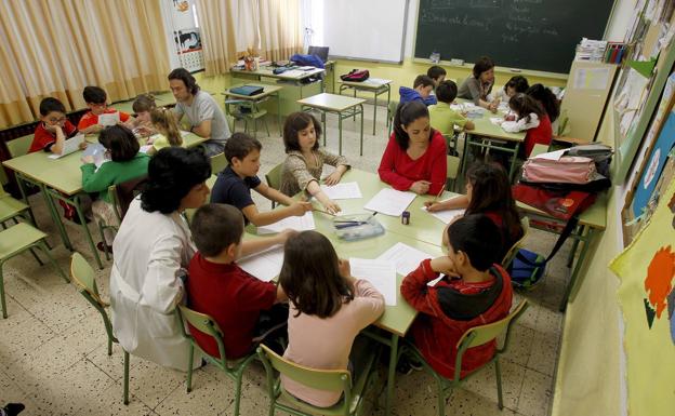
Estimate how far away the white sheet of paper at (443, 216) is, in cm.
229.5
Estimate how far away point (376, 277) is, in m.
1.792
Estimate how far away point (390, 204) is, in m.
2.434
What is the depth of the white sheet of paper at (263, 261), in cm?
187.5
